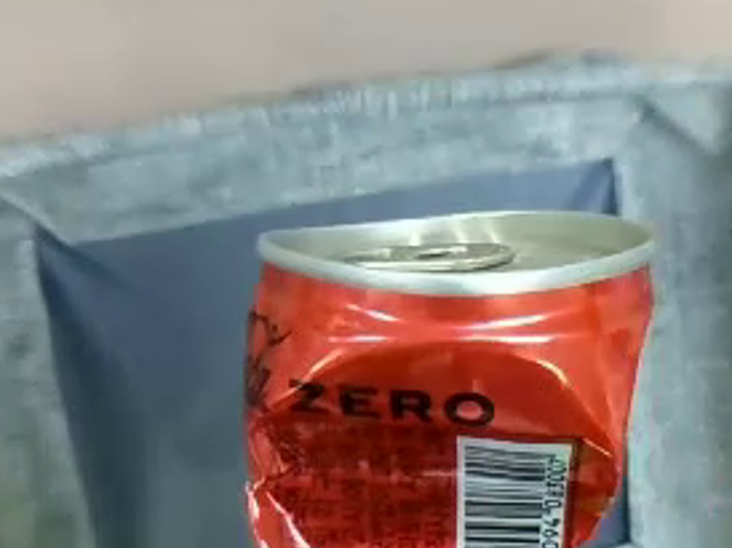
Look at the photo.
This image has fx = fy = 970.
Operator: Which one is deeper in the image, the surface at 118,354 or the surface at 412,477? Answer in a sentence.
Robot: Comparing the surface at 118,354 and the surface at 412,477, the more distant object is the surface at 118,354.
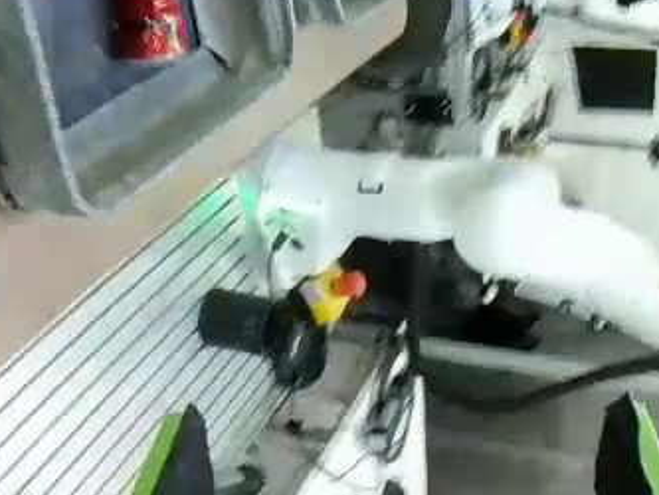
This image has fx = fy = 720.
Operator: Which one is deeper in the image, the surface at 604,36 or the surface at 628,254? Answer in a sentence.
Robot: Comparing the surface at 604,36 and the surface at 628,254, the more distant object is the surface at 604,36.
